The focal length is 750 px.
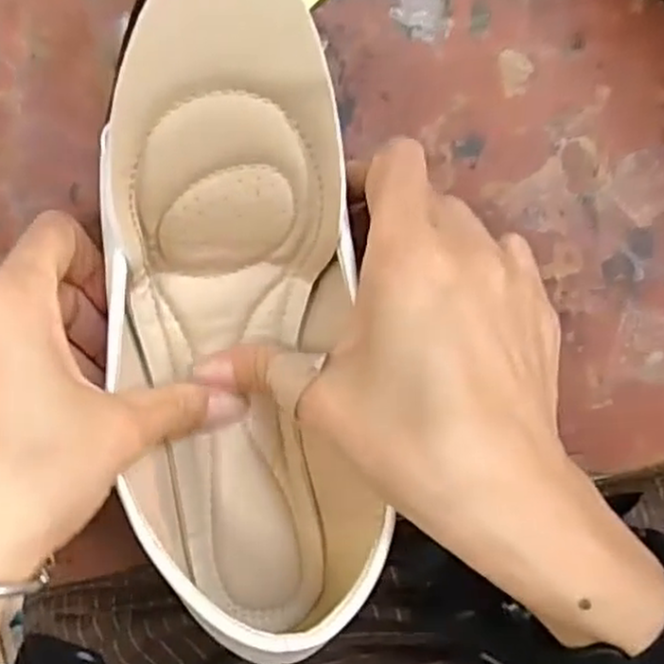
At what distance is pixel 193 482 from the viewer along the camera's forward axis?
276 millimetres

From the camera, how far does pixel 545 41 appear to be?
30.7 centimetres

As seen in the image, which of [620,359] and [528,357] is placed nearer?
[528,357]

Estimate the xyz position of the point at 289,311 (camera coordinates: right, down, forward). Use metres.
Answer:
(-0.016, -0.007, 0.274)

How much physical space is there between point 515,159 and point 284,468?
0.490 ft

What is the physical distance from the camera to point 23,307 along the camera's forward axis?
0.220m

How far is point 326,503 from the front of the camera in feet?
0.949

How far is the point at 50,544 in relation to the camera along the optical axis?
0.660 feet

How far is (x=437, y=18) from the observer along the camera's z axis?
297 mm

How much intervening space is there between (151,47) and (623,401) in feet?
0.751

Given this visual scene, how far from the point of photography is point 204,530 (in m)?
0.276

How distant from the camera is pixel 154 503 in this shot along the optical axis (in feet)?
0.881

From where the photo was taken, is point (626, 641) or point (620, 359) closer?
point (626, 641)

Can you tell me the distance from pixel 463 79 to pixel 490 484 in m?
0.162

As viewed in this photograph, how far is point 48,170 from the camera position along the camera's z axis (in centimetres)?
26.7

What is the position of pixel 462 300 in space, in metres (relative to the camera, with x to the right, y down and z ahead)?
(0.037, -0.009, 0.231)

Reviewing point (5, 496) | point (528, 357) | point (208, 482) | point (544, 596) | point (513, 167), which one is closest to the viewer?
point (5, 496)

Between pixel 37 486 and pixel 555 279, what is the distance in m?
0.214

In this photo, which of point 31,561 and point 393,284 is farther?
point 393,284

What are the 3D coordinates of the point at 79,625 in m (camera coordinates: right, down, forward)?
(-0.131, 0.154, 0.369)

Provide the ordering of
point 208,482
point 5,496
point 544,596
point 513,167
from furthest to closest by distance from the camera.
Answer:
1. point 513,167
2. point 208,482
3. point 544,596
4. point 5,496

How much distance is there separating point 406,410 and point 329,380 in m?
0.029
